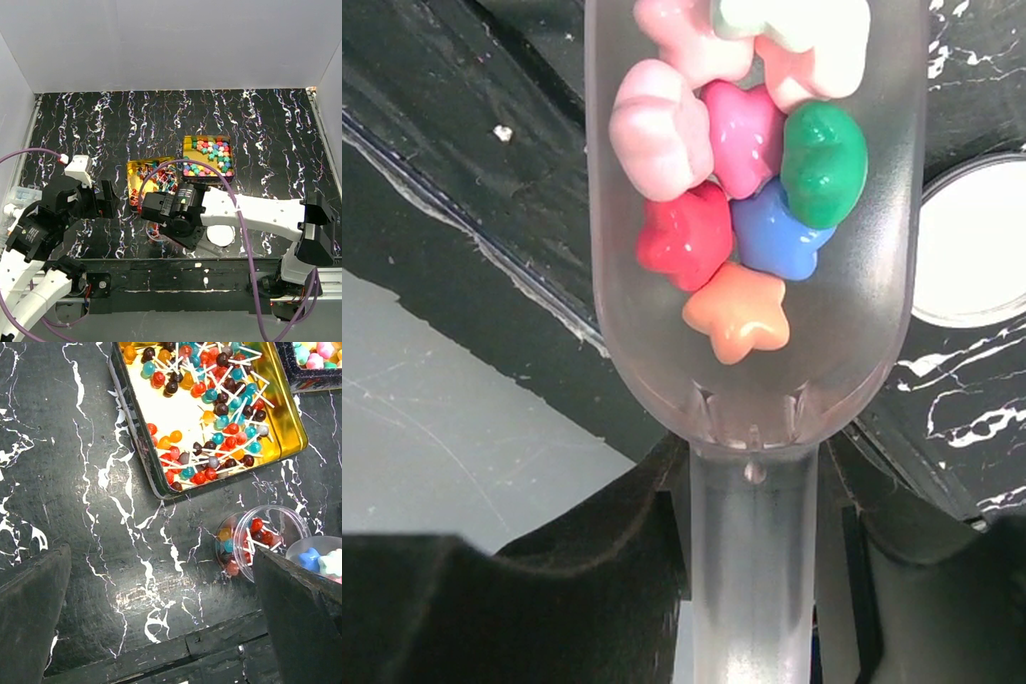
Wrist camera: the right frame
1. Hey, how wide's the star-shaped candies at pixel [744, 185]?
It's about 12 millimetres across.
2. Which is farther out, the round white lid at pixel [998, 240] or the translucent plastic scoop at pixel [751, 372]?
The round white lid is further.
3. Please give distance of the translucent plastic scoop at pixel [751, 372] from the round white lid at pixel [998, 240].
Roughly 190 millimetres.
4. The star-shaped candies at pixel [744, 185] — depth?
The depth is 105 millimetres.
